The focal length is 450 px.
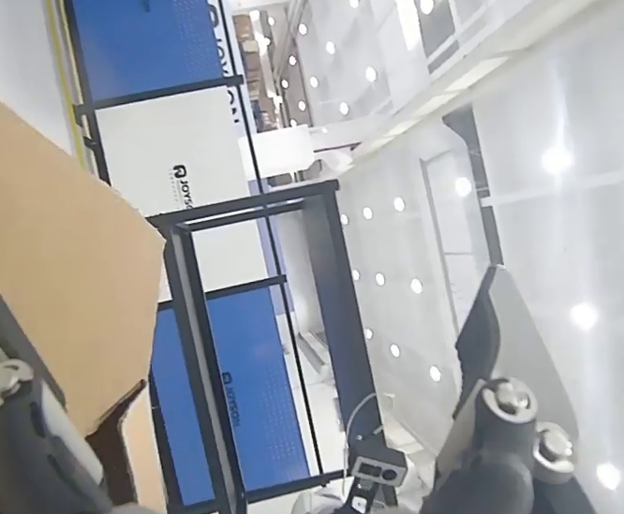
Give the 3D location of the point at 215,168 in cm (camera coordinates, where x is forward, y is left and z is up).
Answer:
(309.6, 68.0, 62.5)

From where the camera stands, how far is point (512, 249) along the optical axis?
5016 millimetres

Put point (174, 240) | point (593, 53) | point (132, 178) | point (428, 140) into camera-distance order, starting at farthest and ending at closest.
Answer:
point (428, 140) > point (593, 53) > point (132, 178) > point (174, 240)

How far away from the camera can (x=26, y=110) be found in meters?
2.100

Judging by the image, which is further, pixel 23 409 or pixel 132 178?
pixel 132 178

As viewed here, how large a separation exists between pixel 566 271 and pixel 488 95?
2.019m

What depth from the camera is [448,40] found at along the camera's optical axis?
4.646 metres

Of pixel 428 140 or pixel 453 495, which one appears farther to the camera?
pixel 428 140

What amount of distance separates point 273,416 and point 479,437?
3.247m

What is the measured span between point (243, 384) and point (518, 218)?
344.4 centimetres

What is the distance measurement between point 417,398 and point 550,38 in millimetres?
4641

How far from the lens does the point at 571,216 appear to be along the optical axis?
4.381 m

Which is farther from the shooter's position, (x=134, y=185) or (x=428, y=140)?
(x=428, y=140)

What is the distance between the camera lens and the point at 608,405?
13.946 ft

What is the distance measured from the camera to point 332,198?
923 mm

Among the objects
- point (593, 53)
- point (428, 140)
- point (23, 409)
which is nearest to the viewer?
point (23, 409)

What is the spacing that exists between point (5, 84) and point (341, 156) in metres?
4.600

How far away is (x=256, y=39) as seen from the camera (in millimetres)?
5766

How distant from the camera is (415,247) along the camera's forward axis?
20.036 feet

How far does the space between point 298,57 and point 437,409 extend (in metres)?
5.076

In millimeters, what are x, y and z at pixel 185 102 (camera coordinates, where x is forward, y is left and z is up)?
(3046, 886, 1083)

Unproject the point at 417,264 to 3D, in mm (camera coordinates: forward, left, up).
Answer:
(6120, -1394, -99)

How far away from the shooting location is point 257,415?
310.4 centimetres
